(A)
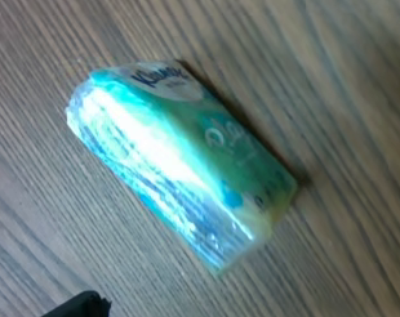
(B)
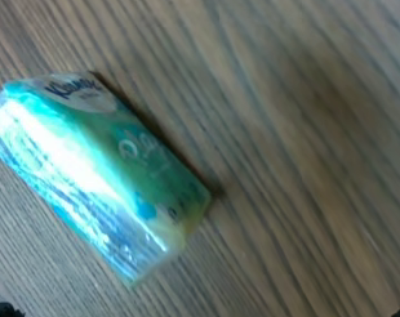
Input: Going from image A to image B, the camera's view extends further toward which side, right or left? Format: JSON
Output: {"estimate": "right"}
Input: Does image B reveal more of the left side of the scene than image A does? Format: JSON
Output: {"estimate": "no"}
